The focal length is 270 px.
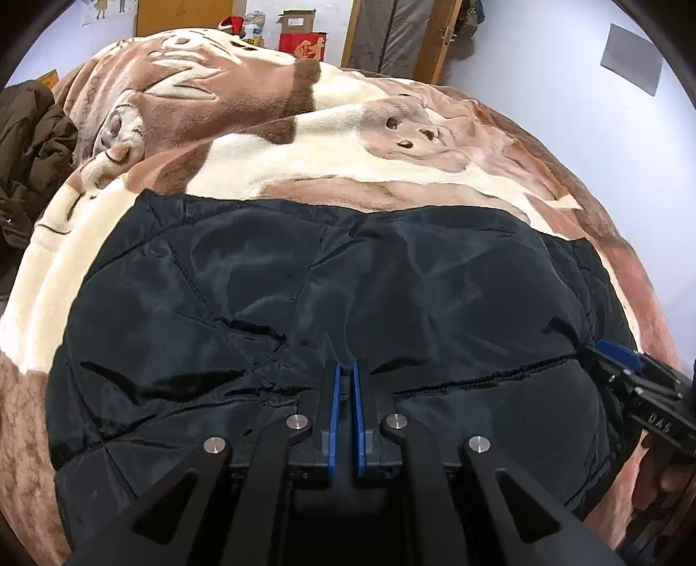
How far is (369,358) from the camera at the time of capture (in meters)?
0.11

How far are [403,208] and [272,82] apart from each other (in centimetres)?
35.2

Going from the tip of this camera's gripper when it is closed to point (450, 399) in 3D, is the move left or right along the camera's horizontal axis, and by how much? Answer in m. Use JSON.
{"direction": "right", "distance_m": 0.042}

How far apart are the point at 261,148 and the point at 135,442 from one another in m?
0.38

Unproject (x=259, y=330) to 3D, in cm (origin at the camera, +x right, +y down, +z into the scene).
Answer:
(-3.7, 1.4, 11.4)

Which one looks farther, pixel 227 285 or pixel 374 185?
pixel 374 185

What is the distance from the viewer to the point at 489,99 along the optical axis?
1372mm

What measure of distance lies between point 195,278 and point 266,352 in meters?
0.05

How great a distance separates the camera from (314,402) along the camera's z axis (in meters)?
0.08

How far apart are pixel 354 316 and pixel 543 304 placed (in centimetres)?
10.5

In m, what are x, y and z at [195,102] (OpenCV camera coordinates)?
(-0.245, -0.323, 0.301)

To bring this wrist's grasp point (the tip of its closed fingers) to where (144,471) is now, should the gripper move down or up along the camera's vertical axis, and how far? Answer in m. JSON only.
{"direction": "down", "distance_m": 0.035}

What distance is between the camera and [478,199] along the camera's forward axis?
34.0cm

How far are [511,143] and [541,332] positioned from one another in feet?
2.39

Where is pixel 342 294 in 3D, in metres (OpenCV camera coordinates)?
(-0.001, -0.002, 0.128)

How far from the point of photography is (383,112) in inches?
16.16

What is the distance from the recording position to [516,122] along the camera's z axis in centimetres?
120.4

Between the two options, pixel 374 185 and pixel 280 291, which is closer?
pixel 280 291

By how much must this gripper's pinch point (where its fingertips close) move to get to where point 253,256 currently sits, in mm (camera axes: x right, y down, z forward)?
(-47, -57, 2)

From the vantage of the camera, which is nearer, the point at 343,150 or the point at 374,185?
the point at 374,185

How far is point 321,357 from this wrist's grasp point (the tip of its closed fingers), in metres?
0.02

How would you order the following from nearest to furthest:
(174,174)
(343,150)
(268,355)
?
1. (268,355)
2. (174,174)
3. (343,150)

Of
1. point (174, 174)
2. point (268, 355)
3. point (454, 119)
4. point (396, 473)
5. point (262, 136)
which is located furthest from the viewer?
point (454, 119)

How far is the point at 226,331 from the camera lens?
0.11m

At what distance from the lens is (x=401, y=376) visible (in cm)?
10.3

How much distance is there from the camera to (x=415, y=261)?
13.3 cm

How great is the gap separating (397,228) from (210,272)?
0.10 meters
